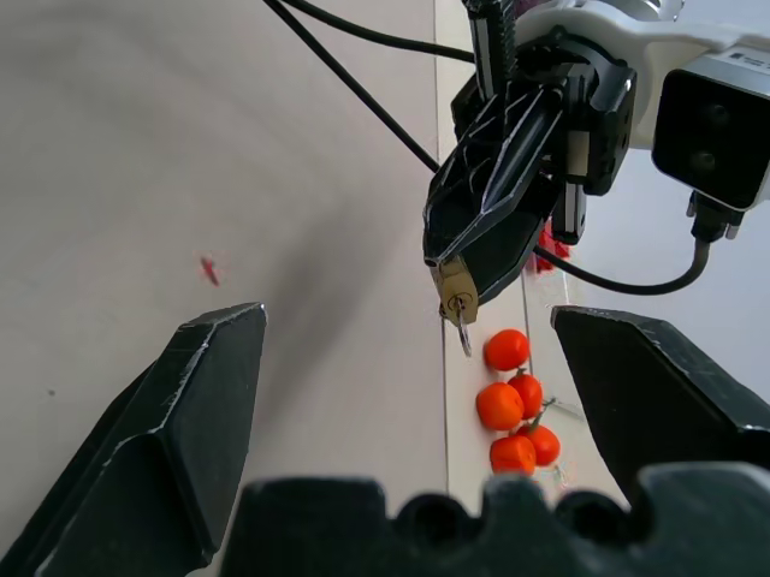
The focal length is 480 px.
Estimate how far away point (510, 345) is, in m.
0.412
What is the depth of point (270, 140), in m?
0.288
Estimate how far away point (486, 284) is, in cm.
14.9
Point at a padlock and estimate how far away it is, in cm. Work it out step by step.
Position in the image: (456, 290)
Edge pixels: (439, 295), (475, 287)
Size in the image = √((475 − 439)² + (295 − 287)²) = 37 px
True size ≈ 1.0 cm
Depth = focal length × true size / size in the image = 480 × 1.0 / 37 = 13.0 cm
